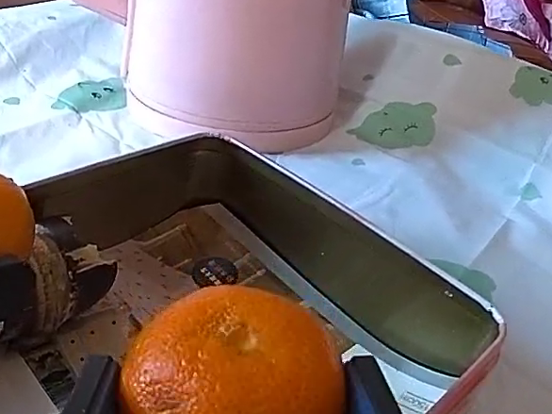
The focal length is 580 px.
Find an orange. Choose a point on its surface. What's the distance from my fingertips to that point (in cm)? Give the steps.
Where the fingertips would meet: pixel (232, 380), depth ≈ 12.9 cm
Orange: pixel (233, 381), depth ≈ 9.9 cm
Ahead = object depth - fingertip depth = 9.9 - 12.9 = -3.0 cm
Right of the fingertips ≈ 0.0 cm
Down from the fingertips ≈ -0.8 cm
Distance = √(ahead² + right² + down²) = √((-3.0)² + 0.0² + (-0.8)²) = 3.1 cm
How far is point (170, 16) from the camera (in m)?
0.308
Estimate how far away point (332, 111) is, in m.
0.360
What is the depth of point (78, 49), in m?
0.414
